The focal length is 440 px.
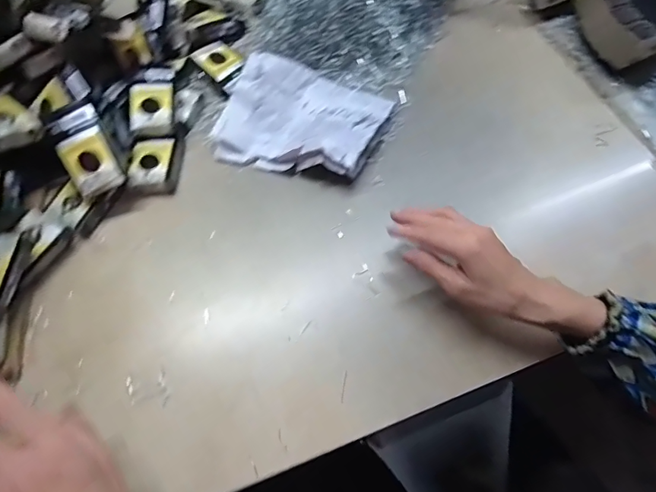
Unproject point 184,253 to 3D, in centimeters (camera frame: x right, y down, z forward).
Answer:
(-16.1, 0.9, 49.6)

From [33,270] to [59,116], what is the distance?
0.177 meters

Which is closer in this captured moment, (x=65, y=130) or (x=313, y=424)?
(x=313, y=424)

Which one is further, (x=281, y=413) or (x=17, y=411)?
(x=281, y=413)

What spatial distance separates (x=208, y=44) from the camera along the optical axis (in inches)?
24.21

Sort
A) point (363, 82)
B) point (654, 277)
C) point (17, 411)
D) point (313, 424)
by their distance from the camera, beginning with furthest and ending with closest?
point (363, 82) → point (654, 277) → point (313, 424) → point (17, 411)

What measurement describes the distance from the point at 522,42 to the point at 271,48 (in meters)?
0.345

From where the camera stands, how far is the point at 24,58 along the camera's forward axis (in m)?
0.519

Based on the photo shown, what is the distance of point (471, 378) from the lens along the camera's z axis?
1.387 ft

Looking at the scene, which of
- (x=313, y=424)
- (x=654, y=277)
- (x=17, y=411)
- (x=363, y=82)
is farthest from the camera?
(x=363, y=82)

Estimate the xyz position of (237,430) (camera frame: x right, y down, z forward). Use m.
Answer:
(-0.082, 0.169, 0.405)

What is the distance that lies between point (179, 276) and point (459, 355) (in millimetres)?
307

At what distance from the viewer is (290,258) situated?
1.570ft

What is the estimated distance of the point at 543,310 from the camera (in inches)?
14.24

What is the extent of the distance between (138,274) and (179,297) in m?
0.058

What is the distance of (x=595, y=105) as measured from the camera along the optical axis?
0.555 m

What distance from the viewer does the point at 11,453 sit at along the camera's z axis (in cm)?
31.0

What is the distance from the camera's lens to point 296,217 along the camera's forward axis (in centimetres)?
50.1

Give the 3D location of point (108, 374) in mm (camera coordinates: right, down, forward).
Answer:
(-213, 125, 433)

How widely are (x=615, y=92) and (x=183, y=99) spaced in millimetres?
550

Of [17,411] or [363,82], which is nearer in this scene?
[17,411]

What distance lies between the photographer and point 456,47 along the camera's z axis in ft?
1.957

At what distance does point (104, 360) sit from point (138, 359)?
0.032 metres
